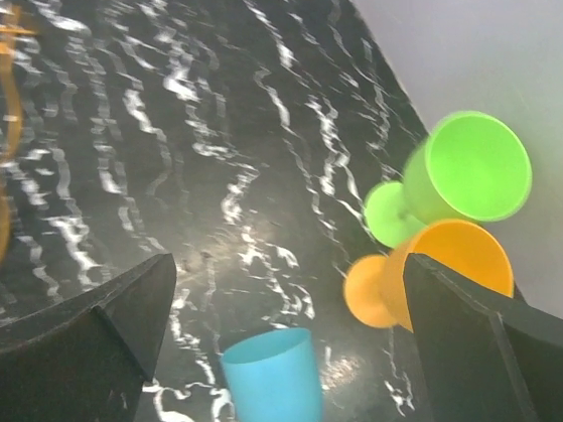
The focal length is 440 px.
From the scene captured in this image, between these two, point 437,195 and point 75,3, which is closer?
point 437,195

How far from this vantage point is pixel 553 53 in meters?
0.317

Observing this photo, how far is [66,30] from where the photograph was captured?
1.570ft

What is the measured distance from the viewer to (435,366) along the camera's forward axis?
0.382ft

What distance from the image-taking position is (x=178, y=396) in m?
0.411

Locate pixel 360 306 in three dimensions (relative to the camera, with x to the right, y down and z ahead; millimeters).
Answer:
(81, 99, 449)

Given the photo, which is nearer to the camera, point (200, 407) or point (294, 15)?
point (200, 407)

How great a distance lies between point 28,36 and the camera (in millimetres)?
472

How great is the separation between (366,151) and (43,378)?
450 mm

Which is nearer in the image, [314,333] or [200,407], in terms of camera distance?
[200,407]

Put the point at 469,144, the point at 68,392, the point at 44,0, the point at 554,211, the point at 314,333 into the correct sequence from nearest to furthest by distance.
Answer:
the point at 68,392
the point at 469,144
the point at 554,211
the point at 314,333
the point at 44,0

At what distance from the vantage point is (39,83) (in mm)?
462

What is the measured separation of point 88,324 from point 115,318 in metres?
0.011

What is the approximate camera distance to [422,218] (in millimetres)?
356

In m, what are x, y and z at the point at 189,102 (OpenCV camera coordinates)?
(-0.100, -0.118, 0.478)

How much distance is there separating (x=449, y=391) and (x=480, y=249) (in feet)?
0.785

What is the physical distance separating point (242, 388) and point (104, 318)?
282 millimetres

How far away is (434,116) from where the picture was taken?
483 millimetres

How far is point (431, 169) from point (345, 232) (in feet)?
0.487

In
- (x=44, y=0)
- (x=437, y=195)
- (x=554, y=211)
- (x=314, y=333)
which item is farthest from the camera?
(x=44, y=0)

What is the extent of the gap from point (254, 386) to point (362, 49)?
394mm

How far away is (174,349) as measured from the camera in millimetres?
420

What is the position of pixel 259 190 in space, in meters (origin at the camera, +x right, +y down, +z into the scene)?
(-0.023, -0.021, 0.465)
